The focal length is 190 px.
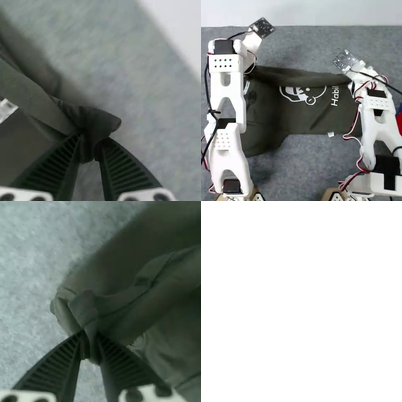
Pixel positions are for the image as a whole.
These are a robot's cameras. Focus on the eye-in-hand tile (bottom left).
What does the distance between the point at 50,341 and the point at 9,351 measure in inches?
2.08

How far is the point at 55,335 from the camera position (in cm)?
20.3

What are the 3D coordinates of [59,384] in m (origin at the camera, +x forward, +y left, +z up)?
(0.083, 0.018, -0.036)

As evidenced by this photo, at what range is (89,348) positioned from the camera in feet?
0.416

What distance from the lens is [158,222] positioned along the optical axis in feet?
0.513

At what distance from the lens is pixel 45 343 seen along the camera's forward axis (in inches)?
8.11

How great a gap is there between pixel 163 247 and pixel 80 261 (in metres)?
0.074

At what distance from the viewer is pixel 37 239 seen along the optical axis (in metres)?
0.180

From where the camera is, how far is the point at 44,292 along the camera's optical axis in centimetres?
19.3

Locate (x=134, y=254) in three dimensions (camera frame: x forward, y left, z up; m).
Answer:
(0.162, -0.029, 0.040)

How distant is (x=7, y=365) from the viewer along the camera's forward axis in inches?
8.78

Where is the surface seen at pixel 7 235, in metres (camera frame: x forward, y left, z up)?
(0.181, 0.089, 0.063)

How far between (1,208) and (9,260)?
4.8 cm

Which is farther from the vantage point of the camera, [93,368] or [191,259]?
[93,368]

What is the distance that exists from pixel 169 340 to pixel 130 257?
0.261 feet

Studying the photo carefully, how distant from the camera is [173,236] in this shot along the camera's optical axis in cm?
15.7

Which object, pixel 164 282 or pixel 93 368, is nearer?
pixel 164 282

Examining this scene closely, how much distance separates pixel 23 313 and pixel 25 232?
3.25 inches

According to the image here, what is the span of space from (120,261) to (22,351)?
0.478ft

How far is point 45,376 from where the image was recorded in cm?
8.7
